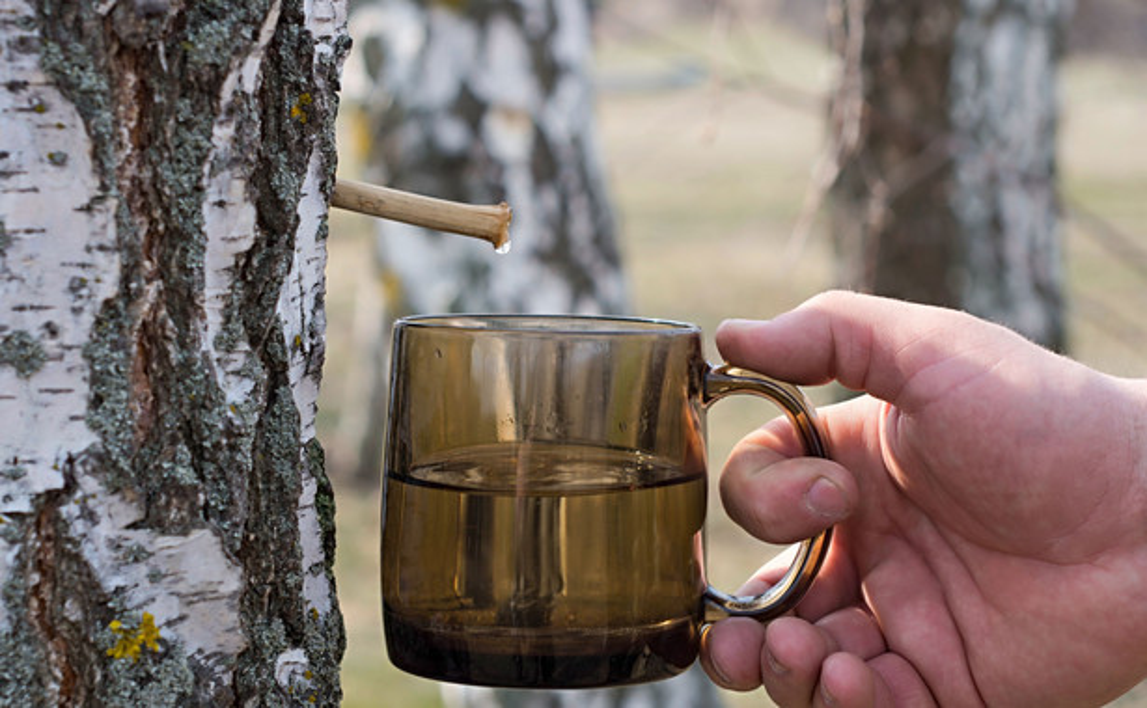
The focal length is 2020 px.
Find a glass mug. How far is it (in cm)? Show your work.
Pixel: (558, 498)
Endpoints: (431, 677), (681, 326)
Apparent span = sqrt((681 - 431)**2 + (677 - 326)**2) = 431 px
Physical span ~ 10.1 cm
Distance from the camera = focal length * physical span / apparent span = 2020 * 10.1 / 431 = 47.3 cm
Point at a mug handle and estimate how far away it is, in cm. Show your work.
Pixel: (808, 546)
Endpoints: (767, 377), (774, 615)
Apparent span = sqrt((774 - 767)**2 + (615 - 377)**2) = 238 px
Physical span ~ 6.3 cm
Distance from the camera = focal length * physical span / apparent span = 2020 * 6.3 / 238 = 53.5 cm
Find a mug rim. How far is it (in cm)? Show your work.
Pixel: (549, 325)
Endpoints: (396, 321), (698, 328)
Apparent span = sqrt((698 - 396)**2 + (328 - 321)**2) = 302 px
Physical span ~ 7.7 cm
Distance from the camera = focal length * physical span / apparent span = 2020 * 7.7 / 302 = 51.5 cm
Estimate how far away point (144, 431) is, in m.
0.425
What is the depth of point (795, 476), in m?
0.543
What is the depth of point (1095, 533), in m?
0.566
